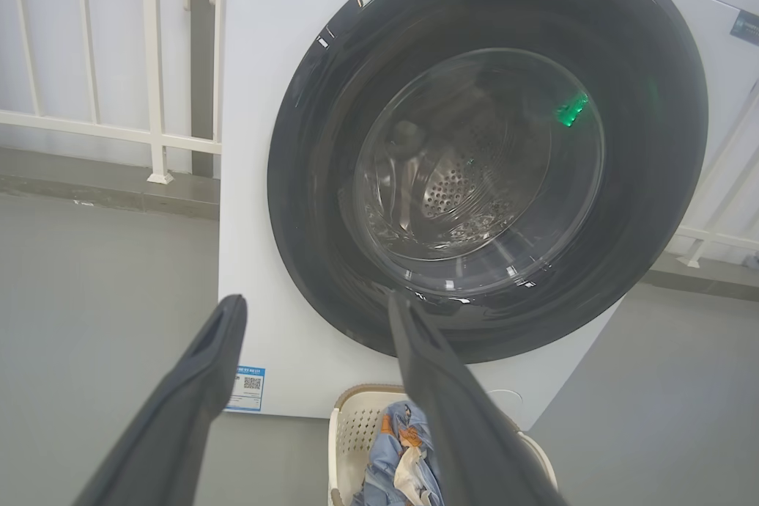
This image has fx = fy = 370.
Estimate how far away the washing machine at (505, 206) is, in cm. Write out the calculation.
Real size ~ 52.2 cm
Opposite edges: (220, 206), (686, 206)
Size in the image = 686 - 220 = 466 px
Distance from the camera = focal length * real size / size in the image = 370 * 52.2 / 466 = 41.4 cm
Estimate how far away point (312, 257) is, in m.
0.423
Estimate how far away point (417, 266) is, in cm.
51.1
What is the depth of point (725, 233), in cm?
128.7
